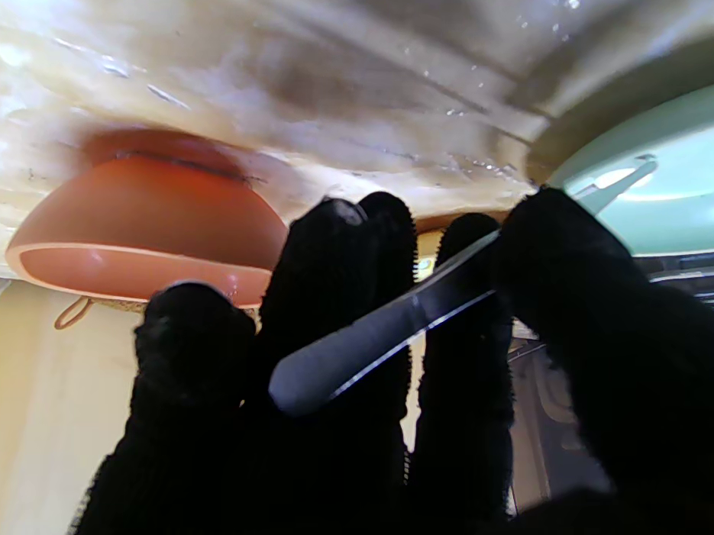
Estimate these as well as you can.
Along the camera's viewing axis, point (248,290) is 0.184 meters out.
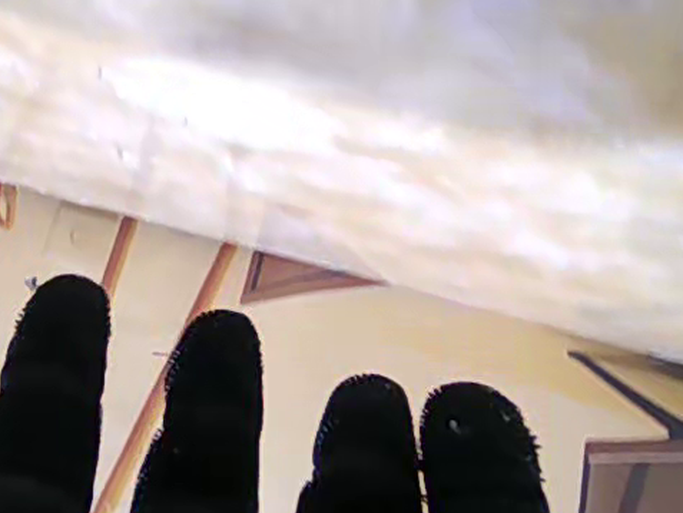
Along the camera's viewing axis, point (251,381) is 0.136 meters out.
